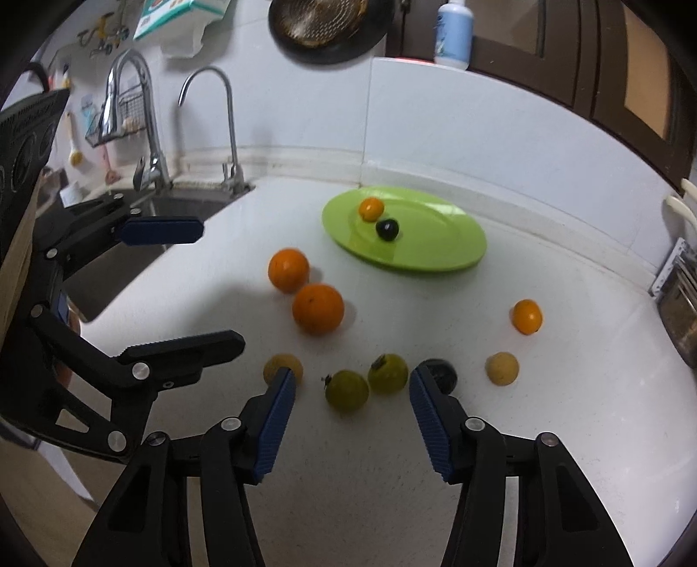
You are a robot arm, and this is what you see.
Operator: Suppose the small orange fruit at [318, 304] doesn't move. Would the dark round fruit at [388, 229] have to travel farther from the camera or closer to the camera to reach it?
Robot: Closer.
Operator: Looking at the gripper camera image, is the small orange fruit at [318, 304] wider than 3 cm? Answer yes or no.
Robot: Yes.
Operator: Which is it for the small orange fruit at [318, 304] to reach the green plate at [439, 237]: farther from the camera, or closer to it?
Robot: Farther.
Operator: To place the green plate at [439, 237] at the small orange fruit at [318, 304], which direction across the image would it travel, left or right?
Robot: Left.
